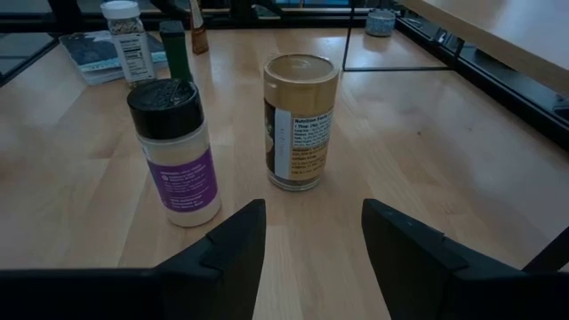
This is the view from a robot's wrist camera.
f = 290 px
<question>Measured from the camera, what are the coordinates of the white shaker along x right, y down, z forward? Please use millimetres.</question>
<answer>-73, -5, 189</answer>
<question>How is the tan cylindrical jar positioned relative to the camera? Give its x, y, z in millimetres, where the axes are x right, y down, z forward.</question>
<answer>11, -28, 227</answer>
